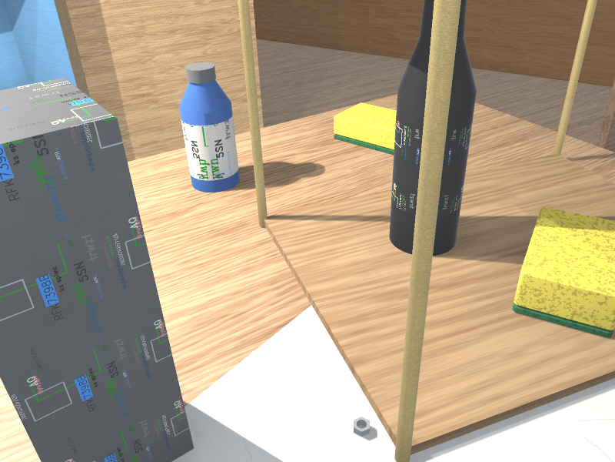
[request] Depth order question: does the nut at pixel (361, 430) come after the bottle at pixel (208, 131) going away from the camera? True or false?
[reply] false
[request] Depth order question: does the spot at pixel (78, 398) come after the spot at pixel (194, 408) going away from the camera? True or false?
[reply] false
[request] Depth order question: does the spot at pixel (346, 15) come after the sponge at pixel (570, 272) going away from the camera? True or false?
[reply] true
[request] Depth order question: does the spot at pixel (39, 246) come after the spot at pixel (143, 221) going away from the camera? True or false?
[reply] false
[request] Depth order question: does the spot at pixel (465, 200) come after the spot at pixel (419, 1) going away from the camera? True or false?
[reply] false
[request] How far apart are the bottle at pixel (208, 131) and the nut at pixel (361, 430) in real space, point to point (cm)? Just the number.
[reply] 35.5
